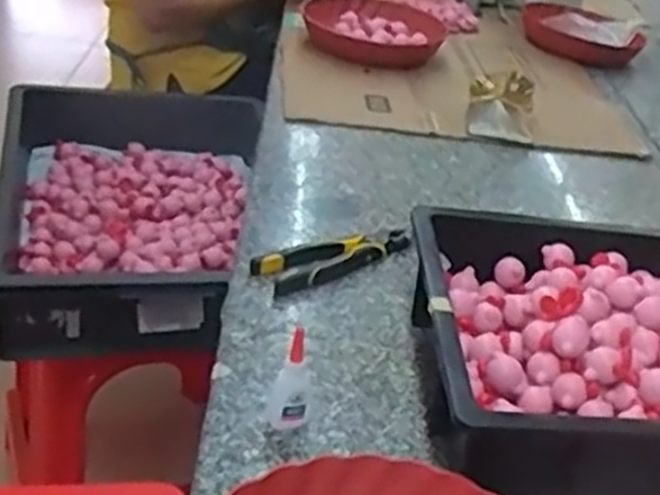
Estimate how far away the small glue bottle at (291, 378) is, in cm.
67.3
